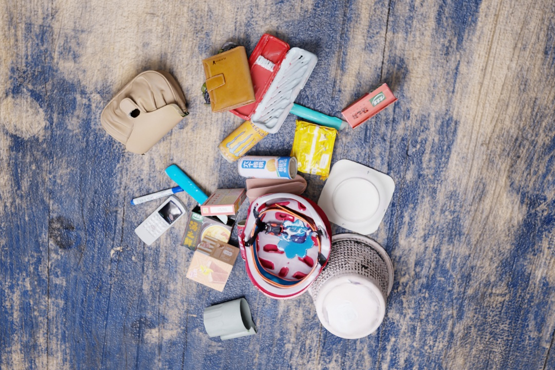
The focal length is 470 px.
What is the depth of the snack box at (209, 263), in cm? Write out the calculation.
Edges: (221, 241), (203, 284)
Actual size ~ 11.4 cm
Size in the image = sqrt((221 - 203)**2 + (284 - 241)**2) = 47 px
Depth = focal length * actual size / size in the image = 470 * 11.4 / 47 = 114.0 cm
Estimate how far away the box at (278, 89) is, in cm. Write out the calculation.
Edges: (298, 47), (255, 125)
Actual size ~ 20.1 cm
Size in the image = sqrt((298 - 255)**2 + (125 - 47)**2) = 89 px
Depth = focal length * actual size / size in the image = 470 * 20.1 / 89 = 106.1 cm
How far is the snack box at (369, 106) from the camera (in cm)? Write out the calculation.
Edges: (346, 120), (390, 90)
Actual size ~ 12.0 cm
Size in the image = sqrt((390 - 346)**2 + (120 - 90)**2) = 53 px
Depth = focal length * actual size / size in the image = 470 * 12.0 / 53 = 106.4 cm
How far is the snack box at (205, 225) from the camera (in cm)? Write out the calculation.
Edges: (186, 225), (230, 237)
Actual size ~ 11.5 cm
Size in the image = sqrt((230 - 186)**2 + (237 - 225)**2) = 46 px
Depth = focal length * actual size / size in the image = 470 * 11.5 / 46 = 117.5 cm
